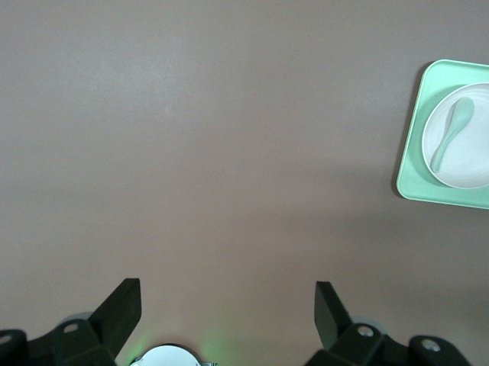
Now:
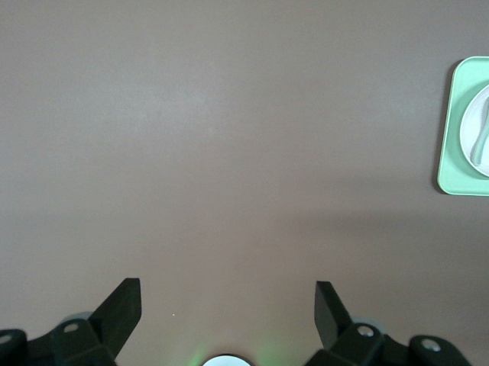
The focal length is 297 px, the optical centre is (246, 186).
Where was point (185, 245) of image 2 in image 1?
[132, 230]
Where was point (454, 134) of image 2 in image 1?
[417, 138]
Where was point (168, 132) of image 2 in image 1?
[120, 108]
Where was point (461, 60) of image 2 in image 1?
[432, 62]
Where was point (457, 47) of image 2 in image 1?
[429, 48]
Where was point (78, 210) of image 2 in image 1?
[15, 185]
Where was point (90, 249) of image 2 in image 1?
[28, 228]
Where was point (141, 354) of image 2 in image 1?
hidden
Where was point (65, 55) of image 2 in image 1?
[0, 5]
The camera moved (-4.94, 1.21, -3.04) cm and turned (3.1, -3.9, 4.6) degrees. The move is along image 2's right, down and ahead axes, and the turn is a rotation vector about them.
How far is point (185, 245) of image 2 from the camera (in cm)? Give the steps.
Same point in image 1: (132, 230)
Lens distortion: small
With the camera's turn undone = (132, 230) rotated by (-3.1, 3.9, -4.6) degrees = (158, 253)
Disparity in x = 158 - 185 = -27 px
Pixels from centre = 158 - 246 = -88 px
Depth = (focal length * move right - pixels from centre * move ahead) / disparity = (297 * (-4.94) - (-88) * (-3.04)) / (-27) = (-1467.18 - 267.52) / (-27) = -1734.7 / (-27) = 64.2 cm
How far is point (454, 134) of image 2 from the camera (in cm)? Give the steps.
Same point in image 1: (417, 138)
Lens distortion: small
With the camera's turn undone = (417, 138) rotated by (-3.1, 3.9, -4.6) degrees = (439, 138)
Disparity in x = 439 - 454 = -15 px
Pixels from centre = 439 - 246 = 193 px
Depth = (focal length * move right - pixels from centre * move ahead) / disparity = (297 * (-4.94) - 193 * (-3.04)) / (-15) = (-1467.18 - (-586.72)) / (-15) = -880.46 / (-15) = 58.7 cm
